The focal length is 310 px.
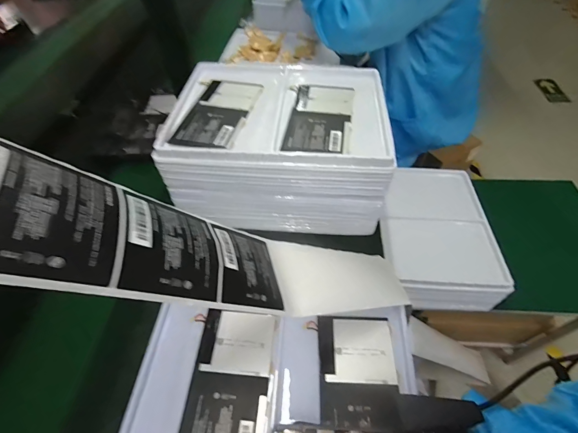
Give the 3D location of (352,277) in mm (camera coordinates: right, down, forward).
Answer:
(83, 79, 404)

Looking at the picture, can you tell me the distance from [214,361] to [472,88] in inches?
41.55

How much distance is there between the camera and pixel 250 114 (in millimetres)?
472

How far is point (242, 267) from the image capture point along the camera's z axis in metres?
0.278

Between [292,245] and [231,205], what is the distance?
14.9 cm

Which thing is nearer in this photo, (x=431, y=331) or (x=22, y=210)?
(x=22, y=210)

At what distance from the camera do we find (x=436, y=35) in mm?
789

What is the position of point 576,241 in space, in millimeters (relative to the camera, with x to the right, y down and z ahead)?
(679, 59, 730)

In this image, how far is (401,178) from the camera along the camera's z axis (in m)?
0.781

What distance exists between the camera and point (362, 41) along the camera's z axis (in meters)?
0.718

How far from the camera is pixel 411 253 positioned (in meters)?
0.685

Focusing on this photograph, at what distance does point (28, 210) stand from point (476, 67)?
1137 millimetres

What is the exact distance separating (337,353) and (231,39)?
3.052 ft

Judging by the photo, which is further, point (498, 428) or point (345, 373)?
point (345, 373)

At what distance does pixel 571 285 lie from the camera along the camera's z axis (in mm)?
709

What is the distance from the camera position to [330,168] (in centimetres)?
41.6

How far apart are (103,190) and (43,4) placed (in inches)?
77.99

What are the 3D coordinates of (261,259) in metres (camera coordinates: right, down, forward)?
(-0.028, 0.043, 0.313)

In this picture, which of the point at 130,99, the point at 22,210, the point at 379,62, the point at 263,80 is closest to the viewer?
the point at 22,210

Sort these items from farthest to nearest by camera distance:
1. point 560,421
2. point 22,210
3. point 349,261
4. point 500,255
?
point 500,255, point 349,261, point 560,421, point 22,210

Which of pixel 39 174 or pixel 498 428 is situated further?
pixel 498 428

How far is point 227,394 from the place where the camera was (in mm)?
350

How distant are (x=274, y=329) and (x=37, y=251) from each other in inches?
11.58
